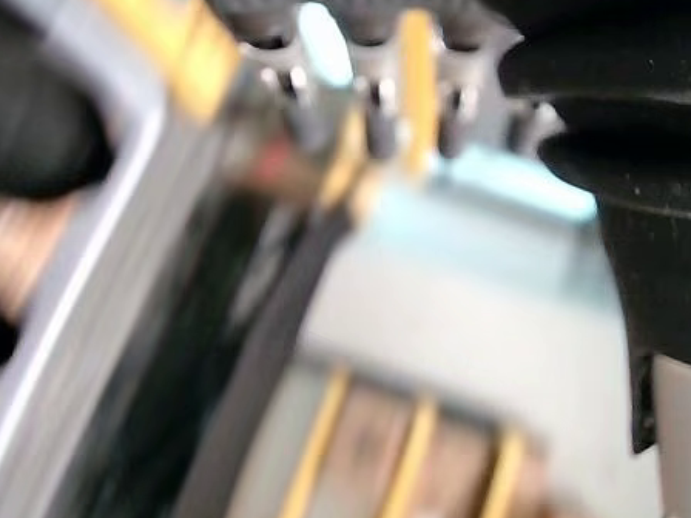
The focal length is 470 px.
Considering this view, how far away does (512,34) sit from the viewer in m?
0.109

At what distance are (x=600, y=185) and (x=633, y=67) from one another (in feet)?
0.073

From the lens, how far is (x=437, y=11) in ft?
0.328

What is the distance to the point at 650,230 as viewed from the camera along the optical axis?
0.222ft

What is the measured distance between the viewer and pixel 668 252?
0.067 m

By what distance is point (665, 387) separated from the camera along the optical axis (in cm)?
8.0

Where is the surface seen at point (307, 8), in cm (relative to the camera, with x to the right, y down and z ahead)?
(-0.9, -5.9, 11.1)

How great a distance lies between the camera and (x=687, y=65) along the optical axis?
4.7cm

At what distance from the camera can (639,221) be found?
68mm

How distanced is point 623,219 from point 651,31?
3.2 cm

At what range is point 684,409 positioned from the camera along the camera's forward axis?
78 millimetres

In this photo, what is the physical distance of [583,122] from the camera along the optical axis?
0.233ft

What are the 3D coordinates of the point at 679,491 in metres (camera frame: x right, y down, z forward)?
(0.065, 0.045, 0.085)

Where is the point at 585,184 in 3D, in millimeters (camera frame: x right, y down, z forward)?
(40, -13, 74)
